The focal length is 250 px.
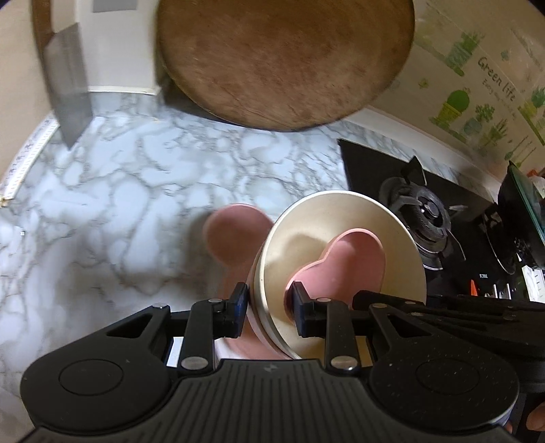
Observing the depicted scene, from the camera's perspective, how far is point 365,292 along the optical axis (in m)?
0.16

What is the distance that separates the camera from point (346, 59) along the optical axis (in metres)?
0.32

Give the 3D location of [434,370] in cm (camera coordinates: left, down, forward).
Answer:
(-4.4, 3.8, 4.9)

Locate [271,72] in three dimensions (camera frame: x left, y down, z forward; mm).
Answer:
(-3, -235, 339)

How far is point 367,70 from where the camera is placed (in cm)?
33.3

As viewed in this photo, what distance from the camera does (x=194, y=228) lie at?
1.017 ft

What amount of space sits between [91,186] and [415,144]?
73.9 centimetres

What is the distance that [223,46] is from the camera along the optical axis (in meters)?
0.29

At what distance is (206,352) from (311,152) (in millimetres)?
434

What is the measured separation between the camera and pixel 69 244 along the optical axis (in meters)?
0.25

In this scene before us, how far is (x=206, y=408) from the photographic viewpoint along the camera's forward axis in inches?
1.76

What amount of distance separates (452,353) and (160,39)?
0.42 metres

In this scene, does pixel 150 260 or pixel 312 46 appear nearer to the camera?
pixel 150 260

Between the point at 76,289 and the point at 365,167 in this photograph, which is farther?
the point at 365,167

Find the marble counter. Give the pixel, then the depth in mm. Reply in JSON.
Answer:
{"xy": [102, 191], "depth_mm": 296}

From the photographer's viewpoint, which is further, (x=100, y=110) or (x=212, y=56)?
(x=100, y=110)

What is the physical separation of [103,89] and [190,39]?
18.6cm

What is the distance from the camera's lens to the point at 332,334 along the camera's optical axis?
0.246ft
